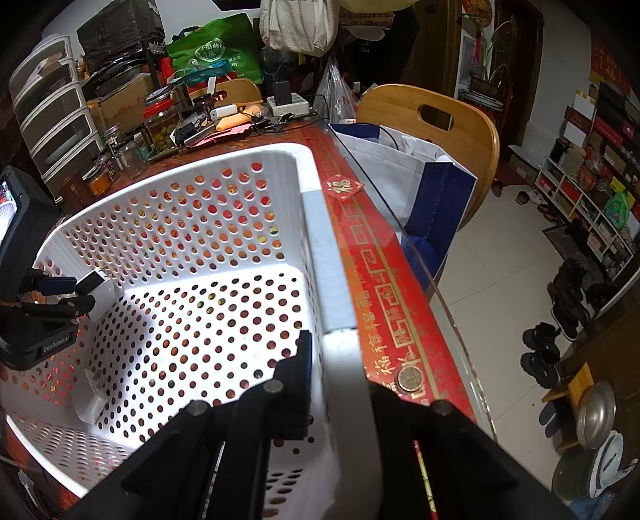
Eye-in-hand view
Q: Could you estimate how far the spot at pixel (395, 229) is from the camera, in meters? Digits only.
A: 0.277
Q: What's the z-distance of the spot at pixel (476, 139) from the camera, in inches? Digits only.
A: 13.7
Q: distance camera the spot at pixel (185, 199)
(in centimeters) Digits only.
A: 18.0
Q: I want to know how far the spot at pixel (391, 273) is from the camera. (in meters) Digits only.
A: 0.240
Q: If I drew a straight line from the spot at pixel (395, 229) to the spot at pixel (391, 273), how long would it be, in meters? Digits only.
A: 0.065
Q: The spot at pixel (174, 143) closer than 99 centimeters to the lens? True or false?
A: true
